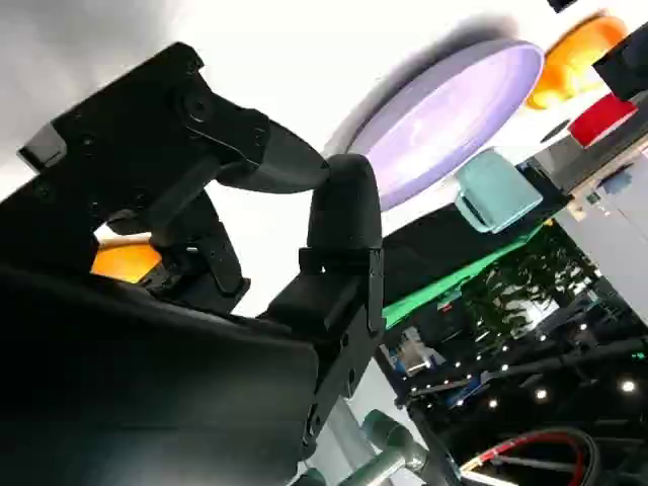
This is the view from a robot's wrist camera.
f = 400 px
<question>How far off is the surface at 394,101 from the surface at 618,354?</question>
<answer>roughly 5.001m</answer>
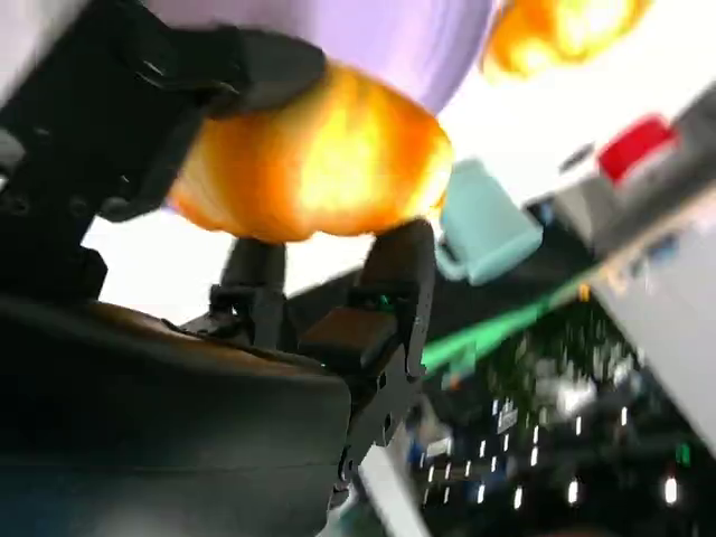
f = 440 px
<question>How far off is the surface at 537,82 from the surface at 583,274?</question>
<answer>roughly 0.763m</answer>
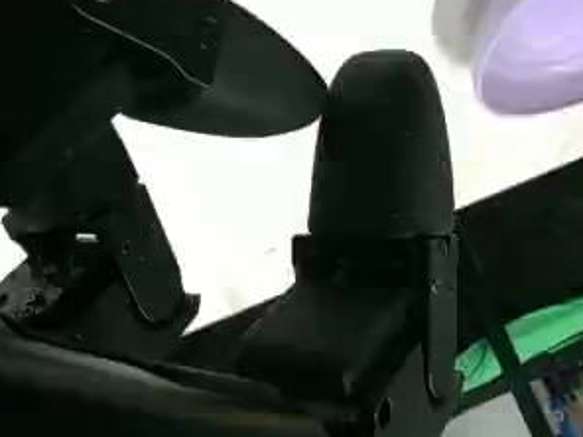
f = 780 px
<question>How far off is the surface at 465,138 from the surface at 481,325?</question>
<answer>roughly 0.455m</answer>
